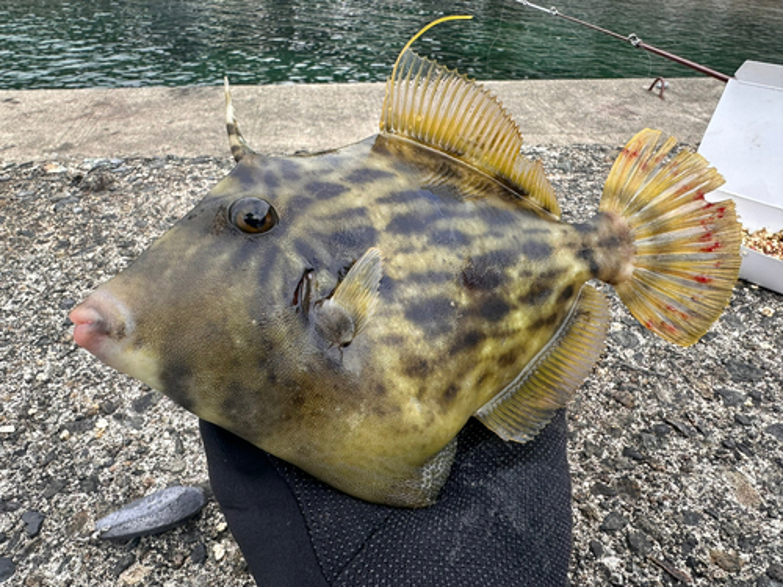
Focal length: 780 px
From the pebble located at (x=152, y=514) to the filefish located at (x=409, y=285) it is 0.168 m.
Seen from the camera, of the filefish and the pebble located at (x=152, y=514) the further one is the pebble.
The distance from the camera to the surface at (x=738, y=486) is 0.370 m.
In this image, the depth of the surface at (x=422, y=75) is roughly 0.283 m.
The surface at (x=547, y=395) has a depth from the camera of 0.303 m.
The picture puts the surface at (x=14, y=399) at a depth of 0.410 m.
